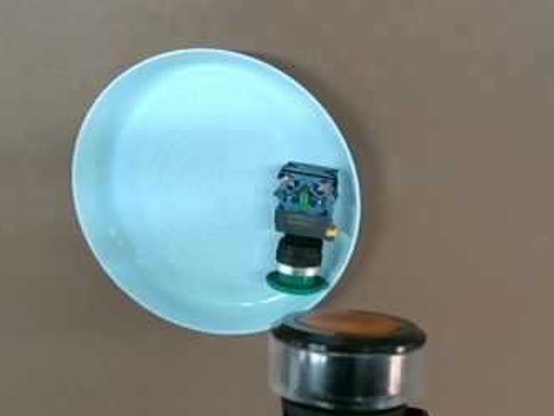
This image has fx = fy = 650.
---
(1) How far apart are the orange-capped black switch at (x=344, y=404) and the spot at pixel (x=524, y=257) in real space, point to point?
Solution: The orange-capped black switch at (x=344, y=404) and the spot at pixel (x=524, y=257) are 11.8 inches apart.
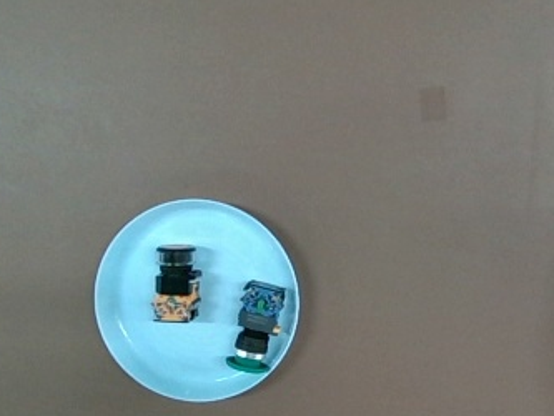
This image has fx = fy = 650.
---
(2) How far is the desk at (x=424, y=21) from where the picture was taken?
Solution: The distance between the lens and the desk at (x=424, y=21) is 22.4 inches.
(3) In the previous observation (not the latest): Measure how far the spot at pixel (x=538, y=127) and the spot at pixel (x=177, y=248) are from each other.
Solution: The distance from the spot at pixel (x=538, y=127) to the spot at pixel (x=177, y=248) is 9.7 inches.
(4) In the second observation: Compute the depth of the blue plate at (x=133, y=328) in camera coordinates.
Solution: The z-distance from the camera to the blue plate at (x=133, y=328) is 24.4 inches.
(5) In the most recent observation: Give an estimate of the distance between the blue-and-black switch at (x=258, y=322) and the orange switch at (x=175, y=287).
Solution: The blue-and-black switch at (x=258, y=322) and the orange switch at (x=175, y=287) are 3.1 inches apart.
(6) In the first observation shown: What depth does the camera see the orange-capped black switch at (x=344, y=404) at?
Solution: Looking through the camera, the orange-capped black switch at (x=344, y=404) is about 5.3 inches away.
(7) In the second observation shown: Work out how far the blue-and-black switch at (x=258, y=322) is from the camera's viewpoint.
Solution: As far as I can tell, the blue-and-black switch at (x=258, y=322) is 22.6 inches from the camera.
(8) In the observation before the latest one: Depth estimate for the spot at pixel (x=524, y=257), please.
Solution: The depth of the spot at pixel (x=524, y=257) is 15.6 inches.
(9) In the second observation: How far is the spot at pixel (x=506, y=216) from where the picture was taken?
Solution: The distance between the lens and the spot at pixel (x=506, y=216) is 22.1 inches.
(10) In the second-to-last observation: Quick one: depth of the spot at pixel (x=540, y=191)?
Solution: The distance between the lens and the spot at pixel (x=540, y=191) is 15.1 inches.
